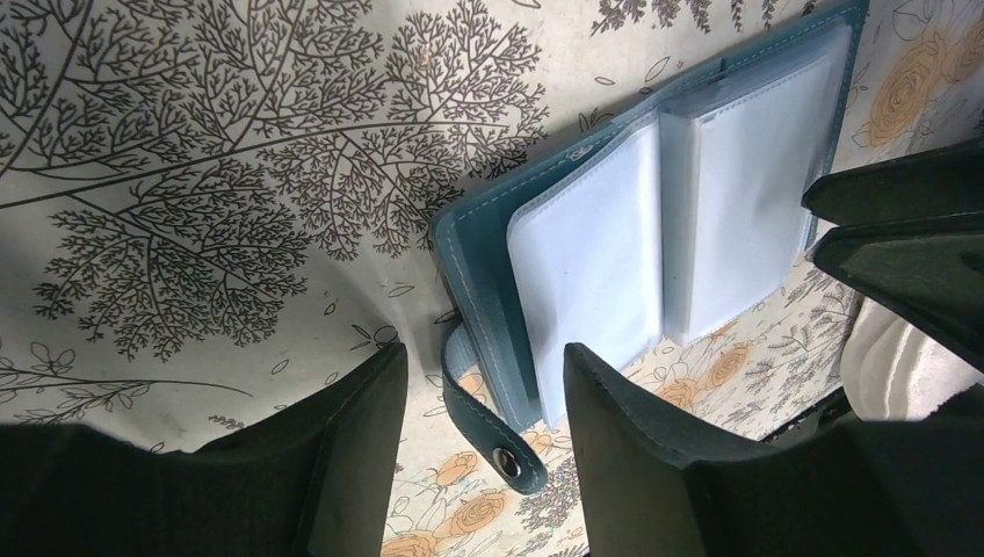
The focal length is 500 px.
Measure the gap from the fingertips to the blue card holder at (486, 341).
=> About 0.004m.
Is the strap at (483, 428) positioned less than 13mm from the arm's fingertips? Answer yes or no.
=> No.
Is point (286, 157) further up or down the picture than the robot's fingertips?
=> Up.
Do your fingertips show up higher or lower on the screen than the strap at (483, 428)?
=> Higher.
